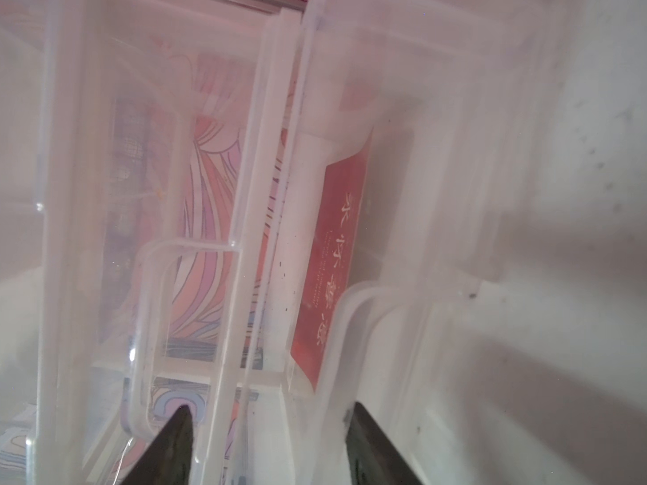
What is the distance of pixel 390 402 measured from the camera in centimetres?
13.3

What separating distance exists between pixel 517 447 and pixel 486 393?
13 millimetres

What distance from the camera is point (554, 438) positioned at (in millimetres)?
74

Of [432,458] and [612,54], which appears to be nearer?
[612,54]

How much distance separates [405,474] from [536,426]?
3.3 cm

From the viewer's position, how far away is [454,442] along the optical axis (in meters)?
0.099

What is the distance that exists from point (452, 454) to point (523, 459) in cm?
2.5

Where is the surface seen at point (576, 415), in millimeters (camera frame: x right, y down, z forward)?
(51, 33, 71)

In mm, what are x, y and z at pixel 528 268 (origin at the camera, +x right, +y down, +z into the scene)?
(49, 6, 83)

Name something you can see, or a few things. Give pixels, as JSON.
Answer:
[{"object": "clear drawer", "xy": [436, 168]}]

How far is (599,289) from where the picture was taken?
0.227 ft

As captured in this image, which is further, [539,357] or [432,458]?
[432,458]

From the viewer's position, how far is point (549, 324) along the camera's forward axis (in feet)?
0.255

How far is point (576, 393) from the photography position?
0.235 ft

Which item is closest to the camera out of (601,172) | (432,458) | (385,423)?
(601,172)

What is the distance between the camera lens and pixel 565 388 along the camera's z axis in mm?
73

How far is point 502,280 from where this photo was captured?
0.090 meters

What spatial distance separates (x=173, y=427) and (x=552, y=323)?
0.094 meters
